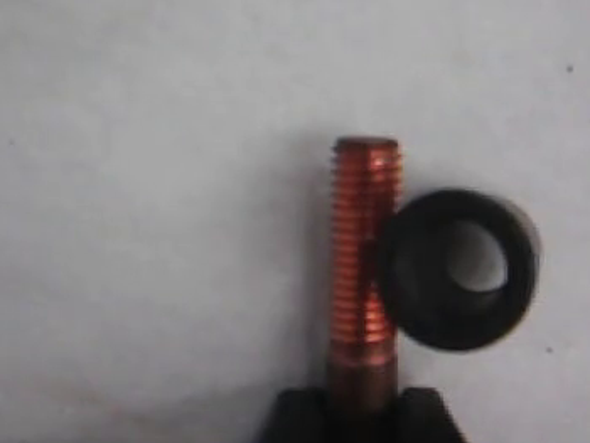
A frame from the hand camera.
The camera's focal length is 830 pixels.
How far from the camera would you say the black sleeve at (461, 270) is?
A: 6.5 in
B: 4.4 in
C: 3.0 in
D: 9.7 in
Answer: B
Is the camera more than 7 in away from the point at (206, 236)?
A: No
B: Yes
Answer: A
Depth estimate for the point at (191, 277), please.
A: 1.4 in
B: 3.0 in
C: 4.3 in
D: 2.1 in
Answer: C
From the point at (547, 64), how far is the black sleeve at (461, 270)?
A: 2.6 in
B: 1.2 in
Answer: B
